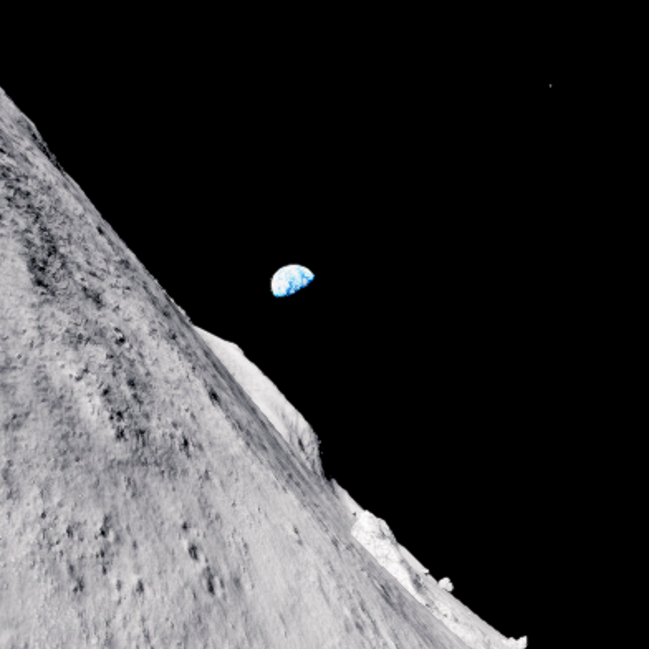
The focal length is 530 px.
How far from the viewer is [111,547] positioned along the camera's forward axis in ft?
38.4

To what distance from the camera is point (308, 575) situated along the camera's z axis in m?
22.5

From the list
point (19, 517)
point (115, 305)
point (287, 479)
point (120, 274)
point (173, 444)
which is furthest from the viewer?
point (120, 274)

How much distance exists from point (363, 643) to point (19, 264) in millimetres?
21127

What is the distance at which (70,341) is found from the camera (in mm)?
19475

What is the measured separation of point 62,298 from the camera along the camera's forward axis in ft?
74.8

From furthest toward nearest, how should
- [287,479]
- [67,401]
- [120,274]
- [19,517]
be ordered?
[120,274] → [287,479] → [67,401] → [19,517]

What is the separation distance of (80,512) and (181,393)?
18.5 m

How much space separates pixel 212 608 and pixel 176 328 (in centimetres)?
4868

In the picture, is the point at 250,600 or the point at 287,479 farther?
the point at 287,479

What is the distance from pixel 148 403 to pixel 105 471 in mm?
8274

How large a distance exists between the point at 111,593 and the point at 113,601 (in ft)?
0.65

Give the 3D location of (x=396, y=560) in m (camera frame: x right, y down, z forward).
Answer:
(8.58, 29.70, 66.30)

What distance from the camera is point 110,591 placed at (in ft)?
34.4

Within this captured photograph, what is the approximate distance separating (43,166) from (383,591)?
57.1 metres

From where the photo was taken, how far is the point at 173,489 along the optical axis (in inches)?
680

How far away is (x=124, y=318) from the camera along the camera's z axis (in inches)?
1272

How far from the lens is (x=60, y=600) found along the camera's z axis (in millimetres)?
9115

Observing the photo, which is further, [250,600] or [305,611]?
[305,611]

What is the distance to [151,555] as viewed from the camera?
1292 cm

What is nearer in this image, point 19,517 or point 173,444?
point 19,517

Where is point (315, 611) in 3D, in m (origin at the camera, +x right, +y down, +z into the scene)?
(-0.45, 10.93, 19.60)

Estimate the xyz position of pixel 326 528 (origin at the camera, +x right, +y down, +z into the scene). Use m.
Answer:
(-0.05, 14.10, 35.88)
